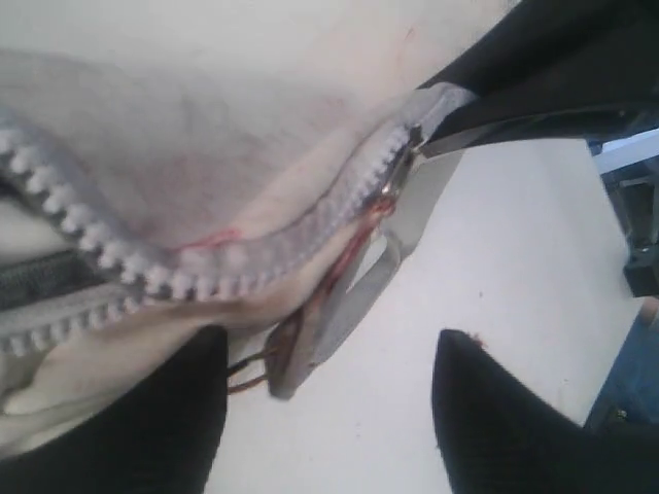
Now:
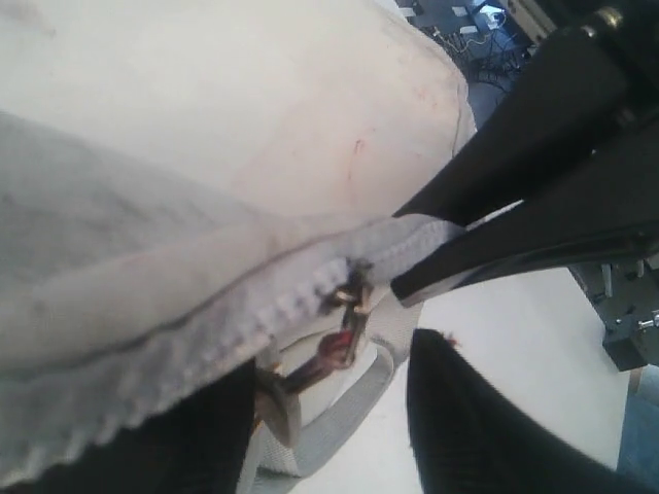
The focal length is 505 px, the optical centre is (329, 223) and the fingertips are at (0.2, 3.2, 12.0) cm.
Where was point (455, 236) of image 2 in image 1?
[471, 100]
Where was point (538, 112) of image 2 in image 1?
out of view
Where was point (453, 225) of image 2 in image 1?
[470, 93]
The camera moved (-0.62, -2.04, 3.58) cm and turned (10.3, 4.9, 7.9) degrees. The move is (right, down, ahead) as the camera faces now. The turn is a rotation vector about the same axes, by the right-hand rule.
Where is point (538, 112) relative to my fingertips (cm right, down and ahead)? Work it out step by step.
In image 1: out of view, so can't triangulate
Depth by eye ≈ 13.7 cm
Right of the camera = (x − centre x) × depth / focal length = (538 − 329) × 13.7 / 505 = 5.7 cm
Down from the camera = (y − centre y) × depth / focal length = (112 − 223) × 13.7 / 505 = -3.0 cm
From the fingertips = (right, down, depth) − fingertips = (5.7, -3.0, 13.7) − (0.2, 3.2, 12.0) = (5.5, -6.2, 1.7) cm
Would the fingertips close on that exact spot? no
